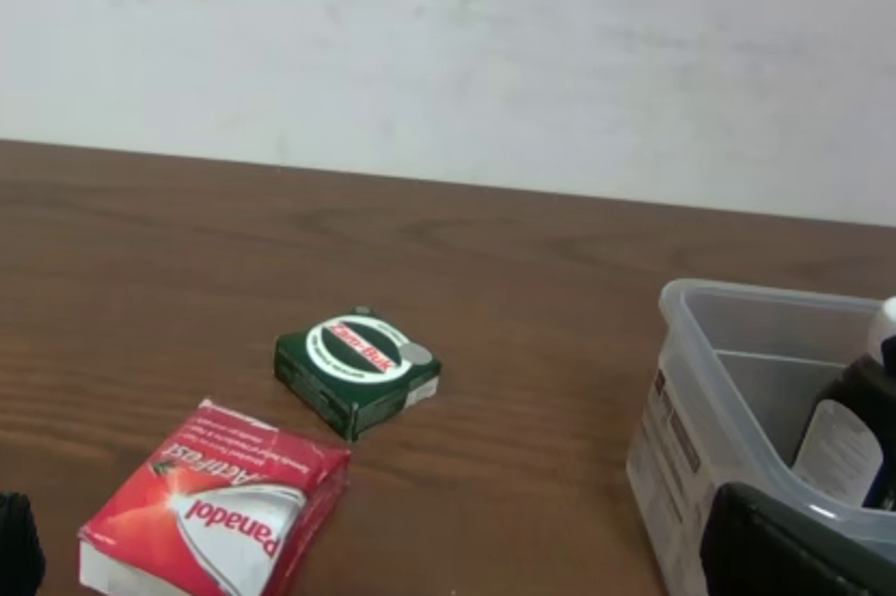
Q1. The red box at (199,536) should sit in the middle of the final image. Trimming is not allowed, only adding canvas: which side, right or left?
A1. left

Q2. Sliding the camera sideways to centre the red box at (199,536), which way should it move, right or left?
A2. left

